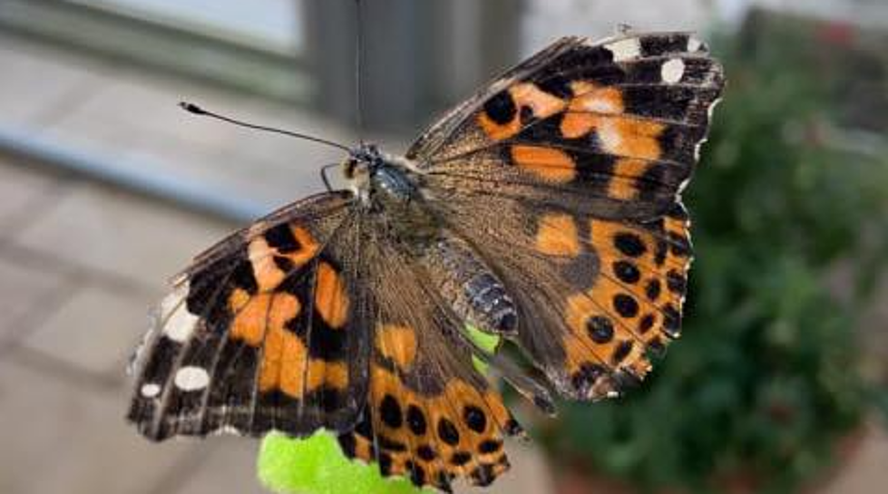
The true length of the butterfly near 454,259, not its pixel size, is 5.8 cm.
